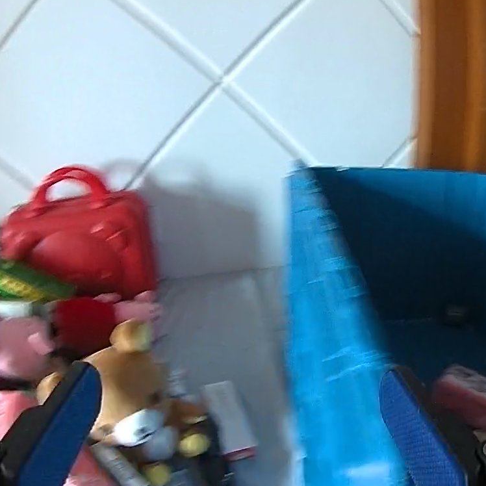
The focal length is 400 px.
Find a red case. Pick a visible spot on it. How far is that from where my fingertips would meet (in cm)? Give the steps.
Where the fingertips would meet: at (236, 363), depth ≈ 13.1 cm
Red case: at (92, 240), depth ≈ 67.6 cm
Forward = object depth - fingertip depth = 67.6 - 13.1 = 54.5 cm
Right of the fingertips ≈ -25.6 cm
Down from the fingertips ≈ -6.8 cm
Straight-line distance = sqrt(forward^2 + right^2 + down^2) = sqrt(54.5^2 + (-25.6)^2 + (-6.8)^2) = 60.6 cm
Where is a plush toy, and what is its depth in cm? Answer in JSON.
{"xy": [149, 425], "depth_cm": 38.8}
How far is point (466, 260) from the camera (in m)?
0.67
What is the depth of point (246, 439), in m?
0.48
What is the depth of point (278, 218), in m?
0.90
